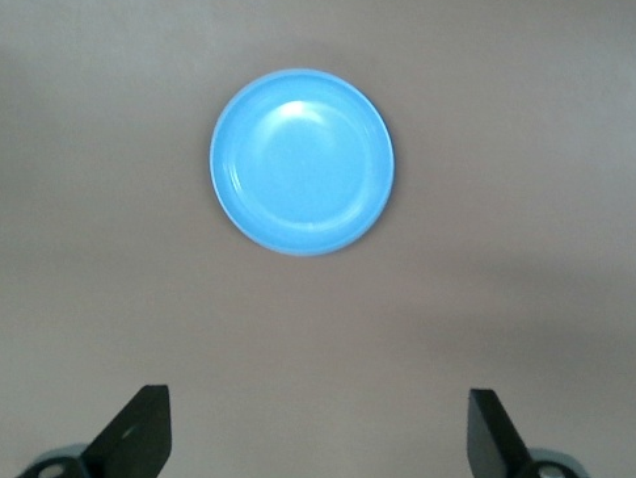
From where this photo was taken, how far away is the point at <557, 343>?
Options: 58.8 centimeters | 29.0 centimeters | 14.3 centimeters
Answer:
58.8 centimeters
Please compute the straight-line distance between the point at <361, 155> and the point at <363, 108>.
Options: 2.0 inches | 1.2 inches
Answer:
2.0 inches
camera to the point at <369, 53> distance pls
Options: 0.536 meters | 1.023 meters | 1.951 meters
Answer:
0.536 meters
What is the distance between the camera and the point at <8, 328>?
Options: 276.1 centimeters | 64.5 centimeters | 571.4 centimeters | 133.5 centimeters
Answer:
64.5 centimeters
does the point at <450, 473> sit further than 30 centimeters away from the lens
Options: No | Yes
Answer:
Yes
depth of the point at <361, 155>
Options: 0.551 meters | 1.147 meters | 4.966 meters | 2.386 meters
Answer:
0.551 meters
